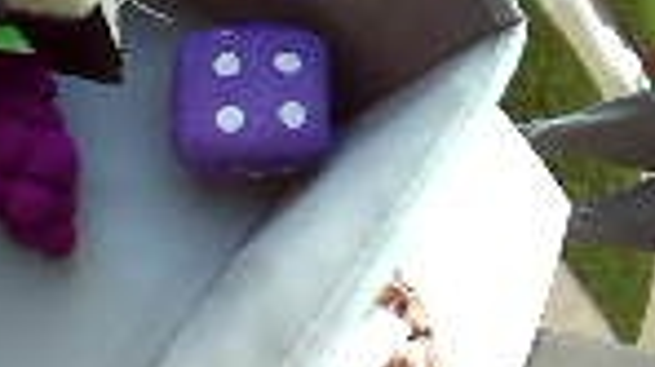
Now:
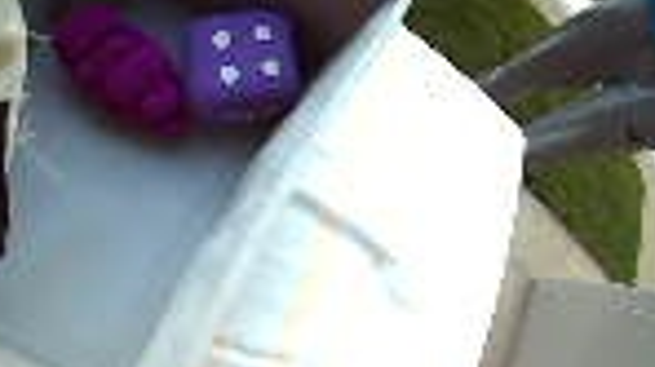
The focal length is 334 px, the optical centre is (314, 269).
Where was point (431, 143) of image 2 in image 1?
[474, 211]
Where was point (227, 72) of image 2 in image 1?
[228, 116]
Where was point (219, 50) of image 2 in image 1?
[220, 81]
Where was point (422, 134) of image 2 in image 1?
[466, 200]
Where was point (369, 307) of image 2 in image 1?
out of view
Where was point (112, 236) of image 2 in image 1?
[71, 308]
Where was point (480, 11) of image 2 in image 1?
hidden
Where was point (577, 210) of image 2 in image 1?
[592, 262]
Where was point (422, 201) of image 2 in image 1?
[455, 280]
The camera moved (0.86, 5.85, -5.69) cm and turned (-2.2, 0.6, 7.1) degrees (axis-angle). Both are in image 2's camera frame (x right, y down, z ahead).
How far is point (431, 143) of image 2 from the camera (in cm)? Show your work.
Match in image 1: (474, 211)
Lens distortion: too large to triangulate
Depth by eye ≈ 35.7 cm
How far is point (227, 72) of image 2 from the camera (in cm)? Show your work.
Match in image 1: (228, 116)
Lens distortion: too large to triangulate
Depth by eye ≈ 18.8 cm
